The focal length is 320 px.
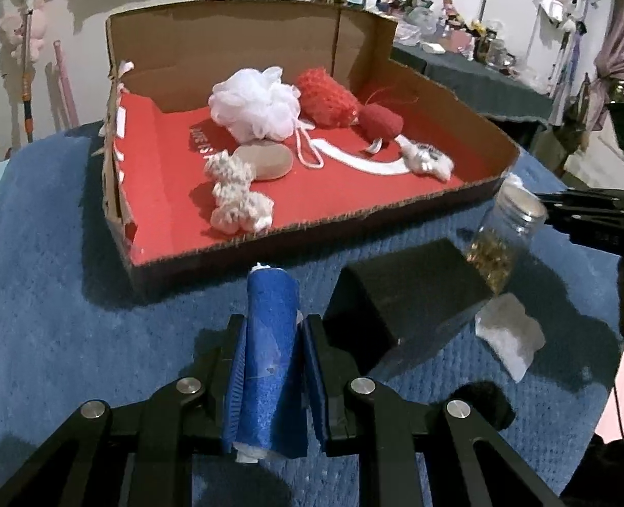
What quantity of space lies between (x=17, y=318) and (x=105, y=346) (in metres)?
0.075

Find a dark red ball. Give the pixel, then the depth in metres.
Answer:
(381, 120), 0.319 metres

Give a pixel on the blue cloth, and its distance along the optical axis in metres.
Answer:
[46, 328], 0.135 metres

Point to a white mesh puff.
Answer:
(256, 102)

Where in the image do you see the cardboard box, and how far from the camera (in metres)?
(276, 246), 0.181 metres

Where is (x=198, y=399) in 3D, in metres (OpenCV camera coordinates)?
(-0.028, 0.038, 0.071)

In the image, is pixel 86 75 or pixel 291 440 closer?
pixel 291 440

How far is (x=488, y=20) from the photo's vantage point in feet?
4.426

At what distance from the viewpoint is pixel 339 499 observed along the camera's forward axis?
0.375ft

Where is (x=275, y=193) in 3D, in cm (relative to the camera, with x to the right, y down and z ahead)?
(-2.8, -4.7, 24.3)

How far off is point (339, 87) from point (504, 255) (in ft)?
0.826

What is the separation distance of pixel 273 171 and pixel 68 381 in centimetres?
21.1

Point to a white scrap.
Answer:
(509, 335)

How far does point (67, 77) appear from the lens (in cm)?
74.3

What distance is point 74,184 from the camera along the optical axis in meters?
0.221

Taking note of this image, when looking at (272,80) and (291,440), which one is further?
(272,80)

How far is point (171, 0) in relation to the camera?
2.552 feet

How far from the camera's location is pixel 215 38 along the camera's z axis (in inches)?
11.10

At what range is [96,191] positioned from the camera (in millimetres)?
219

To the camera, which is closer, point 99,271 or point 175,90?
point 99,271

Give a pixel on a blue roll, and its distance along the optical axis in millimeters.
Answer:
(269, 353), 100 millimeters

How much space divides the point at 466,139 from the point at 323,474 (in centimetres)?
34.4

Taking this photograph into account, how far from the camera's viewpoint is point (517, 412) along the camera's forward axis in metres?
0.152
